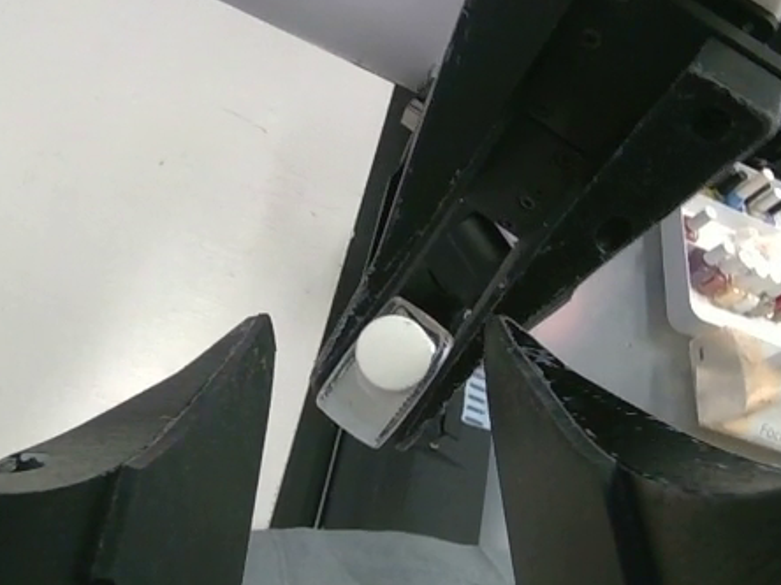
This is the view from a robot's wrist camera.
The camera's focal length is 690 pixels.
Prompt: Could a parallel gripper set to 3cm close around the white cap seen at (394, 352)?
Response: Yes.

